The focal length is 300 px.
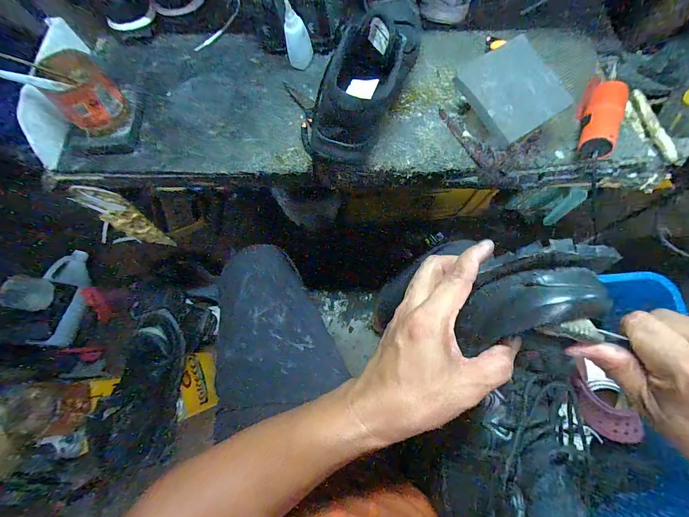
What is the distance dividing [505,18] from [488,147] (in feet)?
0.911

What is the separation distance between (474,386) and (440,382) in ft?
0.086

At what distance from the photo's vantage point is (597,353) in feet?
0.695

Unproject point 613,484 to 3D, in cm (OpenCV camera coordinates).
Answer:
(17.8, 14.9, 20.2)

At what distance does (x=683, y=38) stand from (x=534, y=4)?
0.211 meters

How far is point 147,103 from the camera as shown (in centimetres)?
47.2

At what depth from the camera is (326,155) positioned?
1.497 ft

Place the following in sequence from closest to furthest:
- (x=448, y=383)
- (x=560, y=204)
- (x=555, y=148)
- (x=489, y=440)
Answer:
(x=448, y=383)
(x=489, y=440)
(x=555, y=148)
(x=560, y=204)

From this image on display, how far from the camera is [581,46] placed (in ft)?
1.675

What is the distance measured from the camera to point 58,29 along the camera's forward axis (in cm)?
43.8

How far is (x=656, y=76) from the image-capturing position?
0.472 m

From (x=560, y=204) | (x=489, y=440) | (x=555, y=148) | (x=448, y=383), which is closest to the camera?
(x=448, y=383)

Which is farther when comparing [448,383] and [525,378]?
[525,378]

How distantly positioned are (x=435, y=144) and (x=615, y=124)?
233mm

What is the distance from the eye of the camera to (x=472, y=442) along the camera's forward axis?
0.233m

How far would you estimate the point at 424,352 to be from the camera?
0.679 ft

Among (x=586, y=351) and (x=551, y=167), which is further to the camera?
(x=551, y=167)

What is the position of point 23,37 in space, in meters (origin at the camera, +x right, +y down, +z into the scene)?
(-0.387, -0.266, 0.367)

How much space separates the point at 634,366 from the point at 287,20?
0.550 metres

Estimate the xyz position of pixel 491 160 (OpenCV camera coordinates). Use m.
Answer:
(0.209, -0.140, 0.435)

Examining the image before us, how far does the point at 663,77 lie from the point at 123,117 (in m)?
0.805

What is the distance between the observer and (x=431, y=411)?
0.210 m

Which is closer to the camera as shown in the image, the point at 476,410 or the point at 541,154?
the point at 476,410
